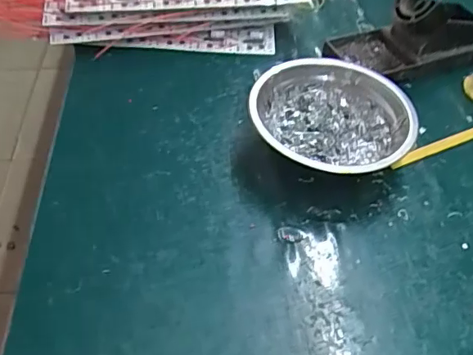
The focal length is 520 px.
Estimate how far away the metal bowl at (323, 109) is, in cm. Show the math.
Endpoints: (249, 94), (418, 136)
Real span ≈ 13.7 cm
Span in pixels = √((418 − 249)² + (136 − 94)²) = 174 px
Depth = focal length × real span ÷ span in pixels = 520 × 13.7 ÷ 174 = 40.9 cm
